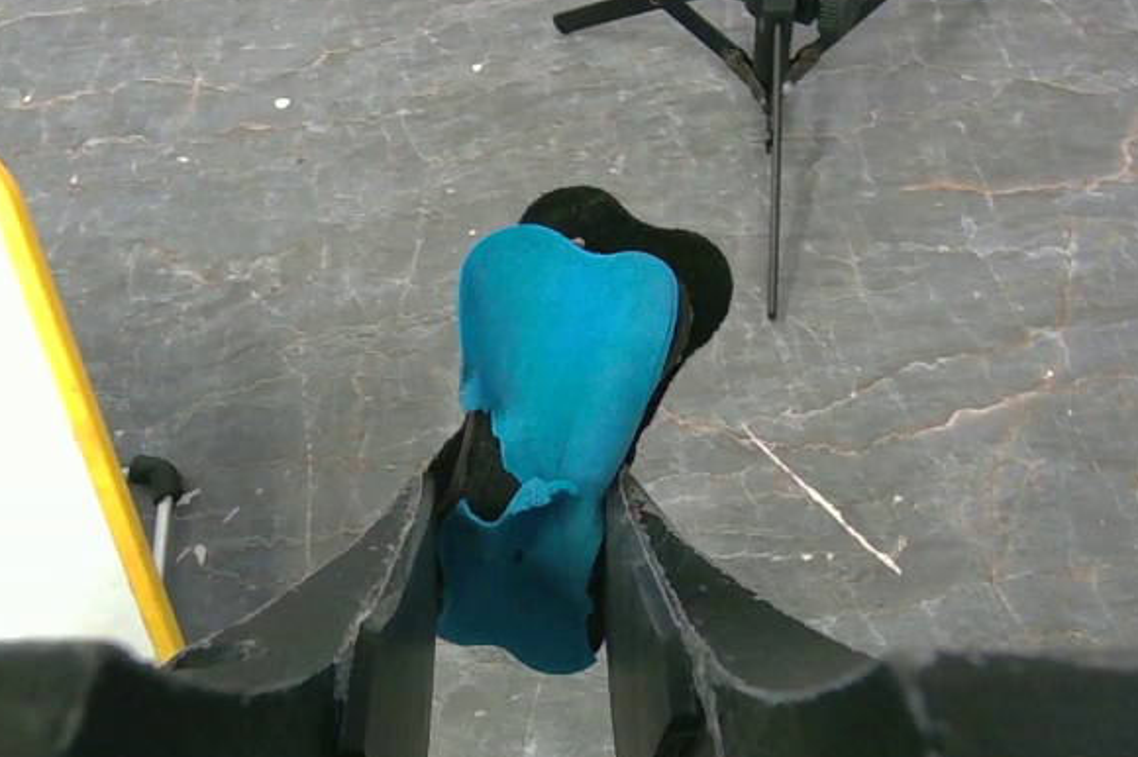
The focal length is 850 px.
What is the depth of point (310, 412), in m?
0.33
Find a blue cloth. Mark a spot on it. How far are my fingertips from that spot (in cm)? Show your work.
Where the fingertips would meet: at (524, 492), depth ≈ 15.0 cm
Blue cloth: at (560, 355), depth ≈ 12.7 cm
Ahead = object depth − fingertip depth = 12.7 − 15.0 = -2.3 cm
Right of the fingertips ≈ 0.6 cm
Down from the fingertips ≈ -2.3 cm
Distance = √(ahead² + right² + down²) = √((-2.3)² + 0.6² + (-2.3)²) = 3.3 cm
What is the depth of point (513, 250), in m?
0.13
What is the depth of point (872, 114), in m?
0.34
